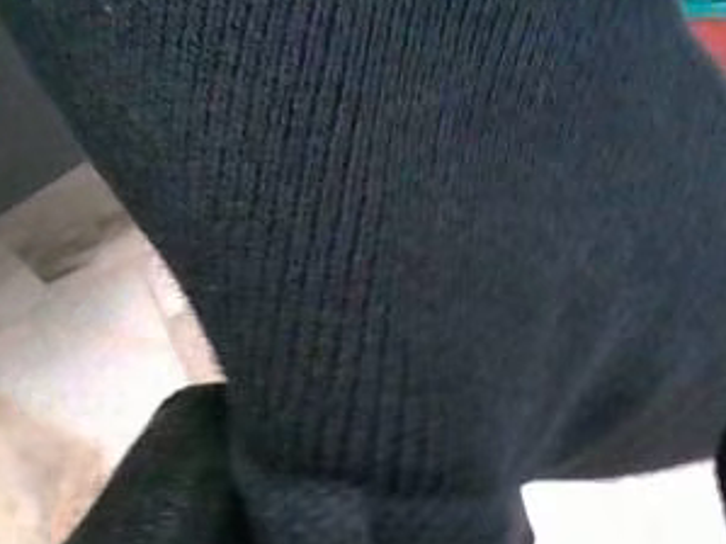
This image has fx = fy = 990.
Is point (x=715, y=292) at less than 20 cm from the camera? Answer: yes
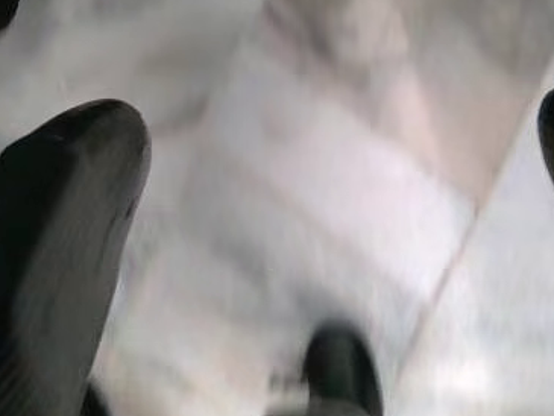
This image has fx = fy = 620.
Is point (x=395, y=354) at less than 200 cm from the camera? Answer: yes
